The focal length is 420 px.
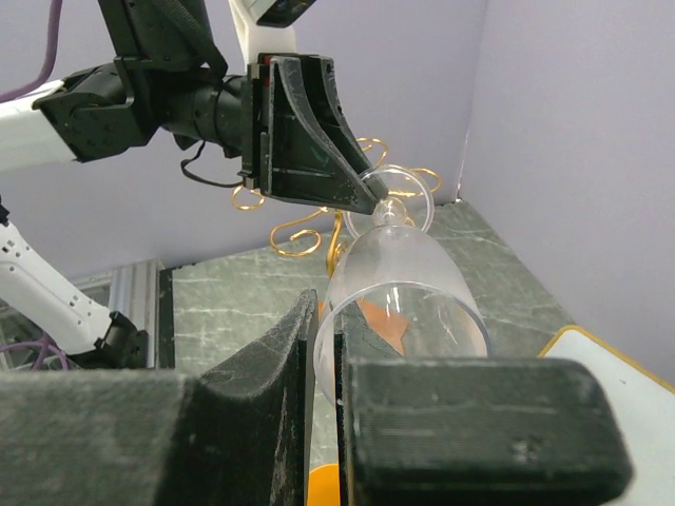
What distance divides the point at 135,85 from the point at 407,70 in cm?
59.0

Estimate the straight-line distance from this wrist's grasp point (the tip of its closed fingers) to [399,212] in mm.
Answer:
169

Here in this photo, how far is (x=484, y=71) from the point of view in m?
0.824

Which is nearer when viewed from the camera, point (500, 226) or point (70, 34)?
point (70, 34)

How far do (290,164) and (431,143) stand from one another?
690mm

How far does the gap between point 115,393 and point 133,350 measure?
68.1cm

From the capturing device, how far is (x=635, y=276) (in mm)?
607

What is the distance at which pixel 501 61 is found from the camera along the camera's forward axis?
769 millimetres

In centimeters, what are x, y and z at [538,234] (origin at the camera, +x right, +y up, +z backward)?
(37.1, 3.0, -79.5)

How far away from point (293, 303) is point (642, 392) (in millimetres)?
561

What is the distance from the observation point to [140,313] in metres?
0.792

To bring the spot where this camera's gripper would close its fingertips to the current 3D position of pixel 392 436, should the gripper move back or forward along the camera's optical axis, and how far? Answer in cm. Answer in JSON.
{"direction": "back", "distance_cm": 11.7}

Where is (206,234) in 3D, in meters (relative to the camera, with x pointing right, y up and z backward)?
(-0.302, 0.033, -0.898)

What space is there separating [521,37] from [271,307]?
2.161ft

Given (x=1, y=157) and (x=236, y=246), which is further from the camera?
(x=236, y=246)

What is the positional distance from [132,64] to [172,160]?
0.482 meters

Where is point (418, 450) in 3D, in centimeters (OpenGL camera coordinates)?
(0.5, -1.5, -3.1)

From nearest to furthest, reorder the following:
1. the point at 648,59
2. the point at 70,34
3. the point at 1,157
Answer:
the point at 1,157 < the point at 648,59 < the point at 70,34

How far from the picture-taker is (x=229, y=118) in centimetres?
31.4

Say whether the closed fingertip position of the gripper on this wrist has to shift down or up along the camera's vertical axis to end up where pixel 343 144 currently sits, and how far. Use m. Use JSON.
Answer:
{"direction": "up", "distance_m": 0.099}

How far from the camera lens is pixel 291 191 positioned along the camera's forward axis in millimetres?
308

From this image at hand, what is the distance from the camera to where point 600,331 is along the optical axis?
2.296 feet

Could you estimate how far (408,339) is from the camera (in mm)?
176

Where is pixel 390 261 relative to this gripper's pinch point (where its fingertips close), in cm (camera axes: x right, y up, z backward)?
(2.2, 1.2, -2.6)

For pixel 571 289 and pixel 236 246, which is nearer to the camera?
pixel 571 289

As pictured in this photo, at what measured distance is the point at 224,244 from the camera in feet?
3.052

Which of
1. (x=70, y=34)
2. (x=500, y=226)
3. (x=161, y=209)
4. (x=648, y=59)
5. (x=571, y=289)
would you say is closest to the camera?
(x=648, y=59)
